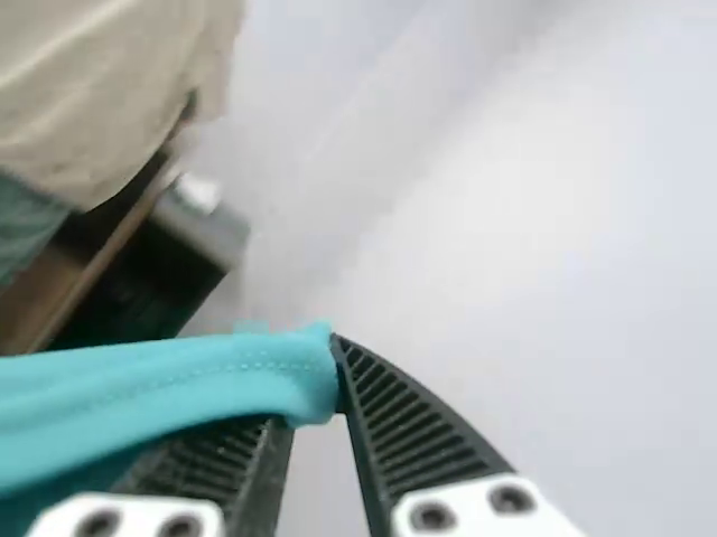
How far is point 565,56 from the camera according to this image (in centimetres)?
92.8

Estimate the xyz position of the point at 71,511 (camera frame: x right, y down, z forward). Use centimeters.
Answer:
(-3.9, 3.4, 7.0)

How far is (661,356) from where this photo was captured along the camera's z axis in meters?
0.504

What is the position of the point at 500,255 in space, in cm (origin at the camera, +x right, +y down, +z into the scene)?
(21.7, -1.0, 74.7)

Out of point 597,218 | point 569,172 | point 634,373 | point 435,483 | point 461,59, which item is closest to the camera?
point 435,483

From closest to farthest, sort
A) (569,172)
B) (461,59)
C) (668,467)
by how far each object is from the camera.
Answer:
(668,467) → (569,172) → (461,59)

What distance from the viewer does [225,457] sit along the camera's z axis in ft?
0.290

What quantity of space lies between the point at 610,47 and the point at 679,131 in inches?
10.96

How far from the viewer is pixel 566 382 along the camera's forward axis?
1.829 ft

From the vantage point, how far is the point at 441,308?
30.38 inches

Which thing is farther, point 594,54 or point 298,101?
point 298,101

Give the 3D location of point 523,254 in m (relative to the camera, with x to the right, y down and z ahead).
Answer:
(0.240, -0.012, 0.716)

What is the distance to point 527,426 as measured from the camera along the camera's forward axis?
0.560 meters

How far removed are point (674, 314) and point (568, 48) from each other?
61.1cm

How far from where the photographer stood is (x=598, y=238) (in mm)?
641

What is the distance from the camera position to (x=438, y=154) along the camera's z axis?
3.347 ft

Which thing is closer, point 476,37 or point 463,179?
point 463,179

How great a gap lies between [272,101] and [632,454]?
3.384 ft

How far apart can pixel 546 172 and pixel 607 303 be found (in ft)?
0.905

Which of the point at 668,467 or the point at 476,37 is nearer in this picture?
the point at 668,467

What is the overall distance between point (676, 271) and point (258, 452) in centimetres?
58.0

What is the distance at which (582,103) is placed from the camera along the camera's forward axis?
82.1 centimetres
